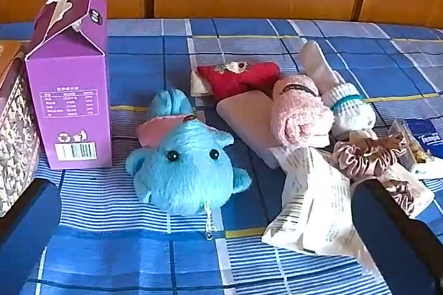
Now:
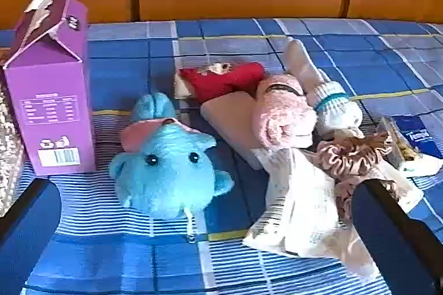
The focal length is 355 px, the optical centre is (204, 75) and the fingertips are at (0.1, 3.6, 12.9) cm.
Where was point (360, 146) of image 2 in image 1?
[375, 148]
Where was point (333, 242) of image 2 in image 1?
[348, 241]
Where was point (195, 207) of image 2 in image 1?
[214, 204]
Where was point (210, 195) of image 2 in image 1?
[229, 193]
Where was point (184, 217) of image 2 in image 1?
[203, 214]
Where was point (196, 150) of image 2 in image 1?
[216, 147]
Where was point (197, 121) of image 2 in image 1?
[213, 119]
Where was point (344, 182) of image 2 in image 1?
[359, 182]
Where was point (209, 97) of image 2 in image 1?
[225, 95]
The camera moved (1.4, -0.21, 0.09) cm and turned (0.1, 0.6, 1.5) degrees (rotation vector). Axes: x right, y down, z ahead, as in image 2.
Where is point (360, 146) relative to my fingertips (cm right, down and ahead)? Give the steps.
In image 1: (375, 148)
Lens distortion: too large to triangulate
Depth ≈ 28.6 cm
Right of the camera ≈ 13.8 cm
Down from the camera ≈ 6.3 cm
Offset = (right, down, depth) − fingertips = (13.8, 6.3, 28.6) − (0.1, 3.6, 12.9) = (13.7, 2.7, 15.7) cm
Would the fingertips close on that exact spot? no
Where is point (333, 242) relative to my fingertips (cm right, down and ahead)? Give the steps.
In image 1: (348, 241)
Lens distortion: too large to triangulate
Depth ≈ 22.9 cm
Right of the camera ≈ 9.6 cm
Down from the camera ≈ 12.4 cm
Offset = (right, down, depth) − fingertips = (9.6, 12.4, 22.9) − (0.1, 3.6, 12.9) = (9.5, 8.8, 10.0) cm
Would the fingertips close on that exact spot? no
